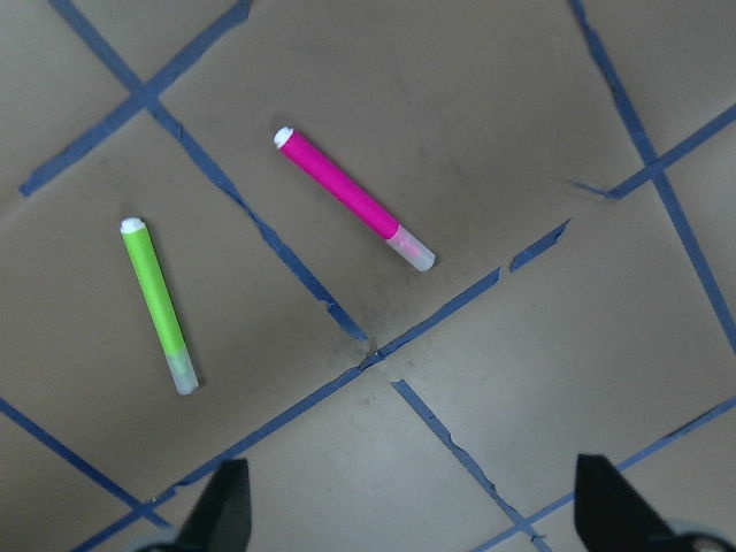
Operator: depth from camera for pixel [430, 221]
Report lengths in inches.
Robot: 14.4 in
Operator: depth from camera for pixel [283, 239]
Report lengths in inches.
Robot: 14.2 in
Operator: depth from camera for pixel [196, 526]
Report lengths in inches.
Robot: 4.4 in
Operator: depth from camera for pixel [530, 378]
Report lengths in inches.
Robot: 16.8 in
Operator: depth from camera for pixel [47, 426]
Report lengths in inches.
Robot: 15.7 in
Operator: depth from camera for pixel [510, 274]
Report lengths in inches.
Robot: 15.3 in
